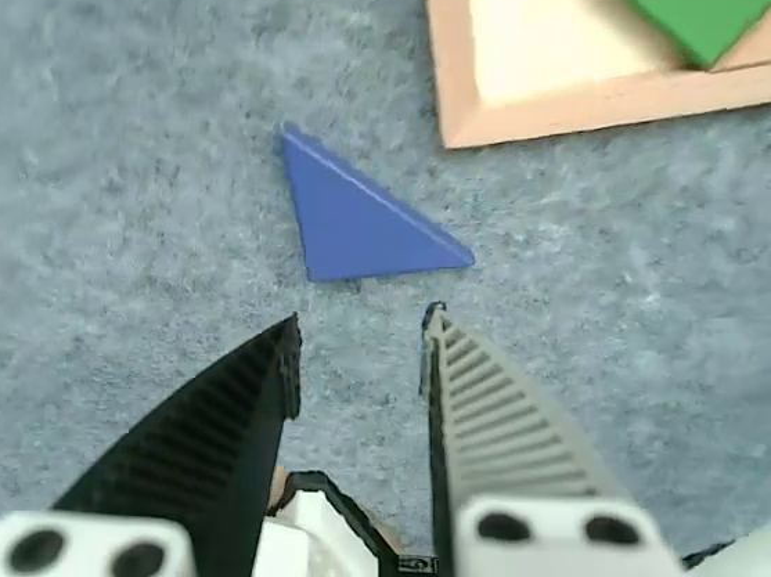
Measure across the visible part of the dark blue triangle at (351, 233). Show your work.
Real size ≈ 3.3 cm
Edge pixels: (317, 281), (383, 189)
Apparent size = √((383 - 317)² + (281 - 189)²) = 113 px
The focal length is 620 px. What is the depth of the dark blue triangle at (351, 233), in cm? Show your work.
Distance from the camera = focal length × real size / apparent size = 620 × 3.3 / 113 = 18.1 cm
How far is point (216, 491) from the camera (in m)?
0.085
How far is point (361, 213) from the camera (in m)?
0.168
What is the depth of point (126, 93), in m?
0.166
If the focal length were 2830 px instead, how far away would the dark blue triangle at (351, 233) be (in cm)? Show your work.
Distance from the camera = focal length × real size / apparent size = 2830 × 3.3 / 113 = 82.6 cm
